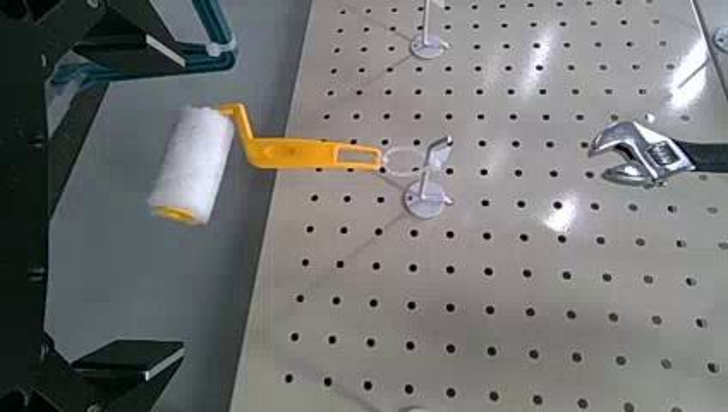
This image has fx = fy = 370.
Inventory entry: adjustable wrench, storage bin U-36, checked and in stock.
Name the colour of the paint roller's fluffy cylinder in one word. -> White
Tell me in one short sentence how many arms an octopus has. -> An octopus has eight arms.
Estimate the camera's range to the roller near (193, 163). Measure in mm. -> Looks like 250 mm.
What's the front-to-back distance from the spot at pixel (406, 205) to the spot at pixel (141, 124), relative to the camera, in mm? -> Around 113 mm deeper.
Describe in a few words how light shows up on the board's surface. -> Bright, glossy reflections in spots
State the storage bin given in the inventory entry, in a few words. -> Bin U-36
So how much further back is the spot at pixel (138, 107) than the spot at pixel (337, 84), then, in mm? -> Estimated 65 mm.
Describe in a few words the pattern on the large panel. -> Regular grid of small round holes
